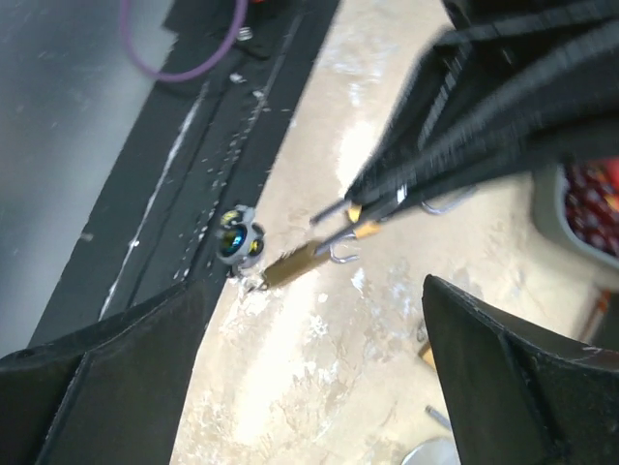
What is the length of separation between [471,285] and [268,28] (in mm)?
391

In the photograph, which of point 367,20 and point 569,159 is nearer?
point 569,159

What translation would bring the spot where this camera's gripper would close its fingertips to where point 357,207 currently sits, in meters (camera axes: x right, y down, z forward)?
(0.019, -0.031, 0.018)

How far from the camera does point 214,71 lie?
416 millimetres

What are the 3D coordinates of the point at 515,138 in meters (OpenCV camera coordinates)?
(0.071, -0.036, 0.135)

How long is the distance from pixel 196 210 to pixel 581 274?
505mm

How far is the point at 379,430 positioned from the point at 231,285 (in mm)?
240

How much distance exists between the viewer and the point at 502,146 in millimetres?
138

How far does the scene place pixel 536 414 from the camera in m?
0.073

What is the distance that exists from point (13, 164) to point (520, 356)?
0.458 meters

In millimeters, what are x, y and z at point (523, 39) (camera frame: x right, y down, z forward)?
(72, -69, 130)

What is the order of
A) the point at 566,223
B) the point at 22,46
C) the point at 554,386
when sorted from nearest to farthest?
the point at 554,386 → the point at 22,46 → the point at 566,223

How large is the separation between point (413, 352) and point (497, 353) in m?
0.388

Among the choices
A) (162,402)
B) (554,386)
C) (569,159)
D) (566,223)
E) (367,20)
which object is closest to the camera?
(554,386)

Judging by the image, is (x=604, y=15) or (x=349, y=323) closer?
(x=604, y=15)

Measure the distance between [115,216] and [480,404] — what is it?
385 mm

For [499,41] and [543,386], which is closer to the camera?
[543,386]

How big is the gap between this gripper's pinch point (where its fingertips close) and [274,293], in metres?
0.281

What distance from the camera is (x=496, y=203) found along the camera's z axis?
1.603 feet

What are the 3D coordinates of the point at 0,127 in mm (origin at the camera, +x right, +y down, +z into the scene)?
(-310, -109, 368)

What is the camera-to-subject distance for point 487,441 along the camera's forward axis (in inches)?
3.67

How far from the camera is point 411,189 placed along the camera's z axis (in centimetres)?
15.7

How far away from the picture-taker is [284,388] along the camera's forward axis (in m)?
0.420

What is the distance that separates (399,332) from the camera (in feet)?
1.480

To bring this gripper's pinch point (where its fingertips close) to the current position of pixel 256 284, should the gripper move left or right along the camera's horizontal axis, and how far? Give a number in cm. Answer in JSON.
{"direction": "left", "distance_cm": 6.5}

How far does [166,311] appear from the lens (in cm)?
11.0

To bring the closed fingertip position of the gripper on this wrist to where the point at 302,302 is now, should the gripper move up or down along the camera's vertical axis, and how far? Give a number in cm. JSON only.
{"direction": "down", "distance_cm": 5.4}
